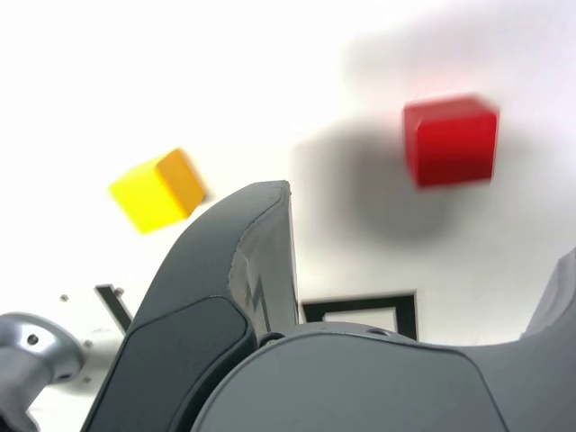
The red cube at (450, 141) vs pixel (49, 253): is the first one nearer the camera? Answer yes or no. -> yes
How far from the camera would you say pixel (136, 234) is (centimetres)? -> 29.2 cm
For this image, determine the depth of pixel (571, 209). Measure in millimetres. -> 235 mm
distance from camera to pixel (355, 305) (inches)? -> 11.9 in
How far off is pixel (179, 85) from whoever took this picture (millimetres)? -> 225 mm
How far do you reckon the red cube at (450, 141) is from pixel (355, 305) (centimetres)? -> 16.8 cm
